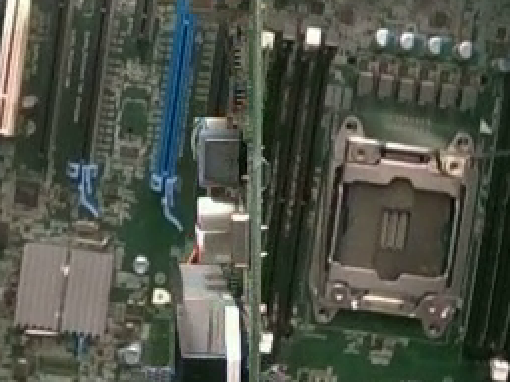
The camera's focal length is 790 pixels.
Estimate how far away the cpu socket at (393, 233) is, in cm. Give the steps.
True size ≈ 8.2 cm
Opposite edges: (381, 312), (407, 147)
Size in pixels = √((407 - 381)² + (312 - 147)²) = 167 px
Distance from the camera = focal length × true size / size in pixels = 790 × 8.2 / 167 = 38.8 cm
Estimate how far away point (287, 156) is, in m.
0.385
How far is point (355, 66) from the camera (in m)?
0.386
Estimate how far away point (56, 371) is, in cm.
39.3
